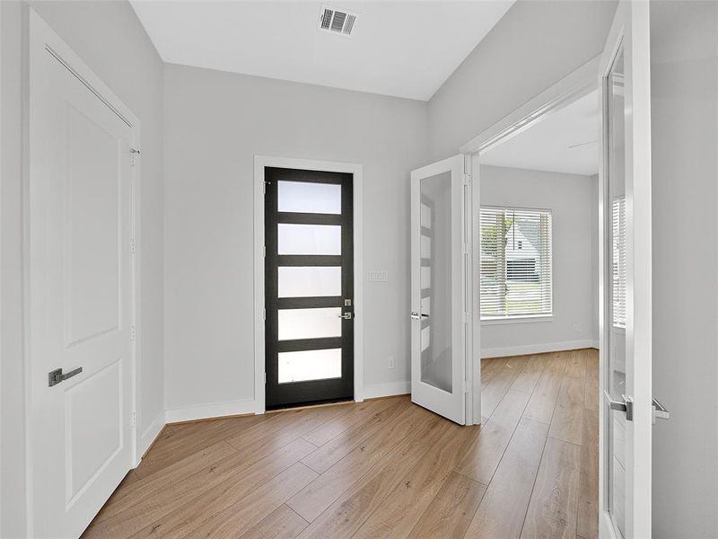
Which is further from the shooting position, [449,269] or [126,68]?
[449,269]

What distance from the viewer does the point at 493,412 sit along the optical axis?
3299mm

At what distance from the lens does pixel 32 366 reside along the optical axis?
1363mm

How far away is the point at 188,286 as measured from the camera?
3.09 m

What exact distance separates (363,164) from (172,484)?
120 inches

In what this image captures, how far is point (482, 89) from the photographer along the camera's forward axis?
2.83 metres

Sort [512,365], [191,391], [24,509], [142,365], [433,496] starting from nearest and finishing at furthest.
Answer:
[24,509] < [433,496] < [142,365] < [191,391] < [512,365]

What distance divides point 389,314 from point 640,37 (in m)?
2.91

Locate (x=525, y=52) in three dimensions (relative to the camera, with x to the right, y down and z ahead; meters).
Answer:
(1.11, -1.44, 2.31)

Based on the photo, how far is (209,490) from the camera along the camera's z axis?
2111 mm

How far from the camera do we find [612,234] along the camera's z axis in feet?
5.04

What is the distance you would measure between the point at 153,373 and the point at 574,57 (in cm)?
356

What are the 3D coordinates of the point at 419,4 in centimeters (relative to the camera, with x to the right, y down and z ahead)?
(43, -188, 246)

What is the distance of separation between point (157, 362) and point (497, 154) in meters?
4.94

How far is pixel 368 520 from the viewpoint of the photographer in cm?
184

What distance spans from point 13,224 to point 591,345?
7.29 m

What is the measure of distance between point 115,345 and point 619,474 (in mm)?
2633

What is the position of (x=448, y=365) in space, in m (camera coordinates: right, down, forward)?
(0.82, 0.87, 3.18)

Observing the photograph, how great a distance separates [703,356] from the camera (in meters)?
1.18

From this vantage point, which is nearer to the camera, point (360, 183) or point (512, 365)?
point (360, 183)

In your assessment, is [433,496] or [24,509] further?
[433,496]

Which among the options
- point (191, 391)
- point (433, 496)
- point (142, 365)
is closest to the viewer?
point (433, 496)

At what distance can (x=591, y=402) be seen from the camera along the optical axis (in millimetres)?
3514
